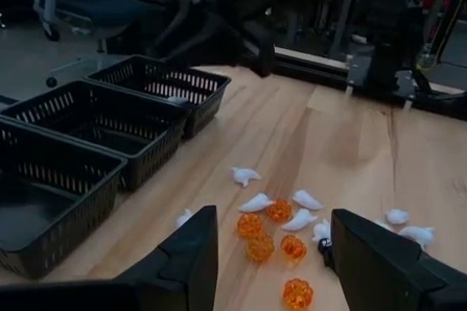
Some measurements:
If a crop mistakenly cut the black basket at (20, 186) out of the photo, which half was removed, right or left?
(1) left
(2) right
1
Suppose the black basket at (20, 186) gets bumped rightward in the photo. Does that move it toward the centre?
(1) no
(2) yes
2
